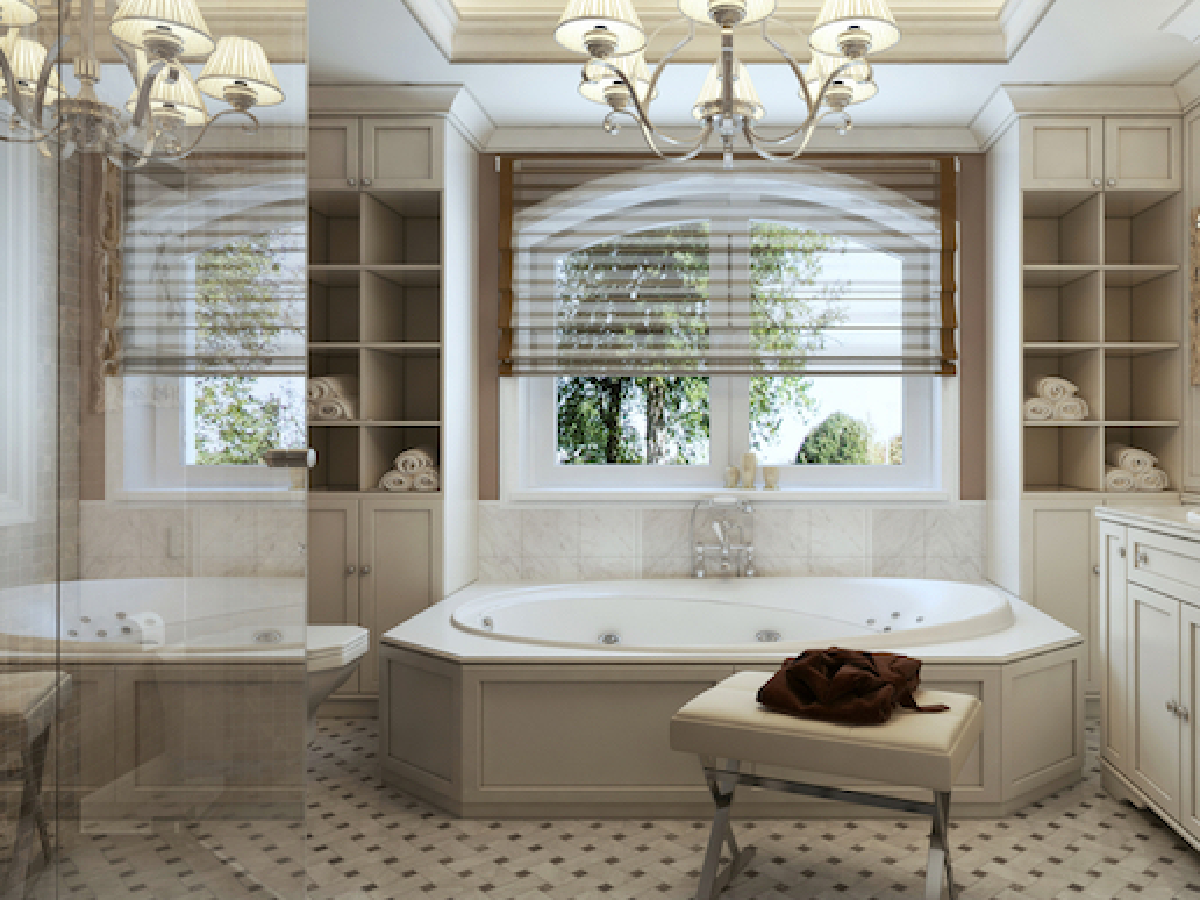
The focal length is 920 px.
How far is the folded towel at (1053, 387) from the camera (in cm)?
366.0
